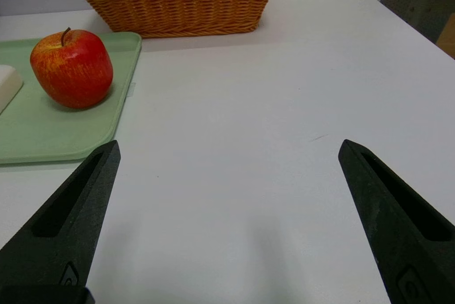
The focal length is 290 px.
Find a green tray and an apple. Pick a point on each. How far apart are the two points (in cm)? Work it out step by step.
Green tray: pixel (40, 131), depth ≈ 30.2 cm
Apple: pixel (70, 60), depth ≈ 27.5 cm
Difference across the image ≈ 7.9 cm
Depth difference = 30.2 − 27.5 = 2.7 cm
Total distance = √(difference across the image² + depth difference²) = √(7.9² + 2.7²) = 8.3 cm
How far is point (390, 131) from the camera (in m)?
0.271
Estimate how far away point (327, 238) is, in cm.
20.1
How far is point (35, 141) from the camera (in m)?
0.293
